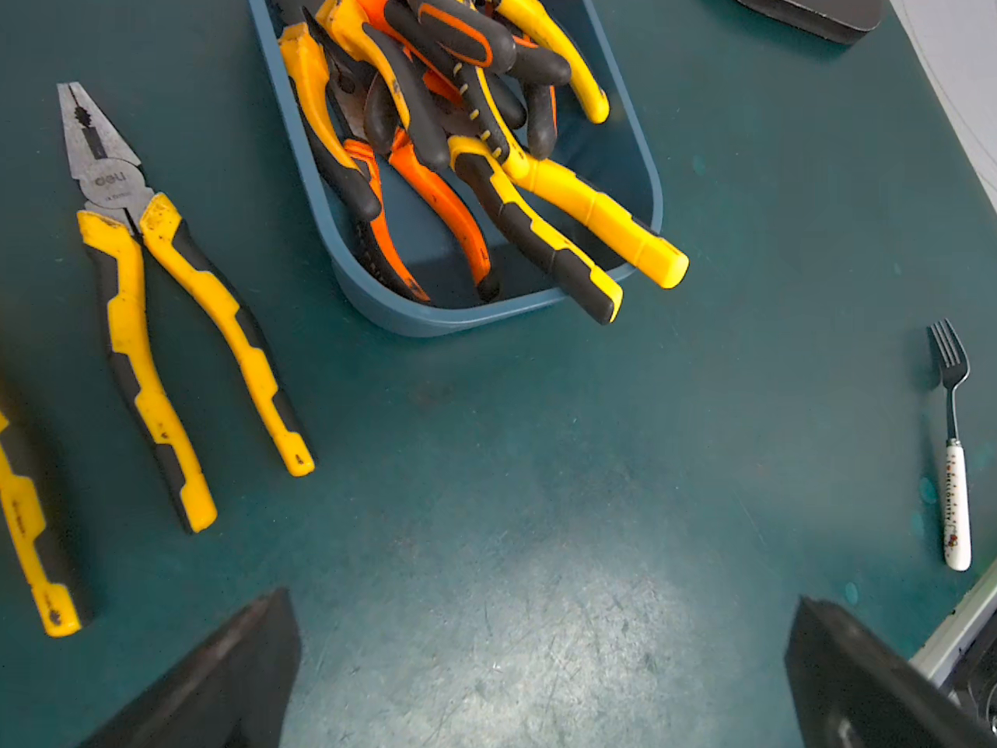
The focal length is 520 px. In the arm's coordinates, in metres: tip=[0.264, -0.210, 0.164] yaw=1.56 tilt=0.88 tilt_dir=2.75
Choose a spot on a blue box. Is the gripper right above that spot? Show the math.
Blue box: at (603, 150)
Going straight down, the gripper lands at: (399, 568)
Error right in the image ~ 0.079 m
Error up in the image ~ 0.192 m
Image right, in the arm's axes = (cos(yaw), sin(yaw)) = (cos(1.56), sin(1.56)) = (0.011, 1.000)
Image up, in the arm's axes = (-sin(yaw), cos(yaw)) = (-1.000, 0.011)
Move = error right * image right + error up * image up = 0.079 * (0.011, 1.000) + 0.192 * (-1.000, 0.011) = (-0.191, 0.081) m
Target = tip + move = (0.264, -0.210) + (-0.191, 0.081) = (0.073, -0.129) m
Distance to move = sqrt((-0.191)**2 + 0.081**2) = 0.207 m
Lined up (within 0.02 m)? 0.207 >= 0.02, so no
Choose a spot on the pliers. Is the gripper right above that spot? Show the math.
Pliers: at (126, 215)
Going straight down, the gripper lands at: (399, 568)
Error right in the image ~ -0.121 m
Error up in the image ~ 0.127 m
Image right, in the arm's axes = (cos(yaw), sin(yaw)) = (cos(1.56), sin(1.56)) = (0.011, 1.000)
Image up, in the arm's axes = (-sin(yaw), cos(yaw)) = (-1.000, 0.011)
Move = error right * image right + error up * image up = -0.121 * (0.011, 1.000) + 0.127 * (-1.000, 0.011) = (-0.128, -0.120) m
Target = tip + move = (0.264, -0.210) + (-0.128, -0.120) = (0.136, -0.330) m
Distance to move = sqrt((-0.128)**2 + (-0.120)**2) = 0.175 m
Lined up (within 0.02 m)? 0.175 >= 0.02, so no
